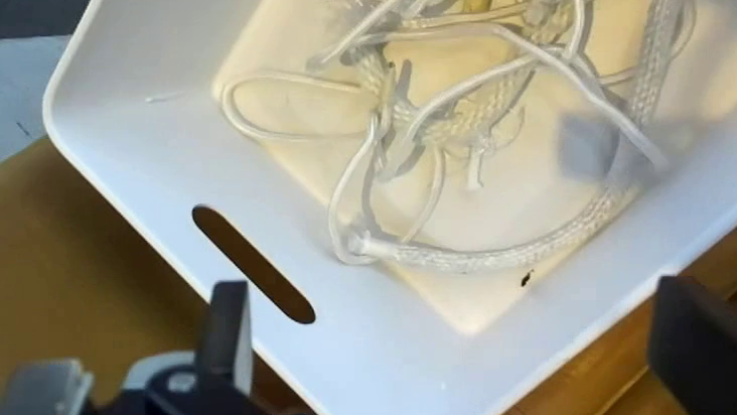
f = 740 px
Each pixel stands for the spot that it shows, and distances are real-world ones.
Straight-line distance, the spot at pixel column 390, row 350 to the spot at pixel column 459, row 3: 0.22 m.
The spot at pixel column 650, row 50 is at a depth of 0.43 m.
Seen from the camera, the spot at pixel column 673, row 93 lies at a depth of 0.43 m.
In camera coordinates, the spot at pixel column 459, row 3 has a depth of 0.45 m.
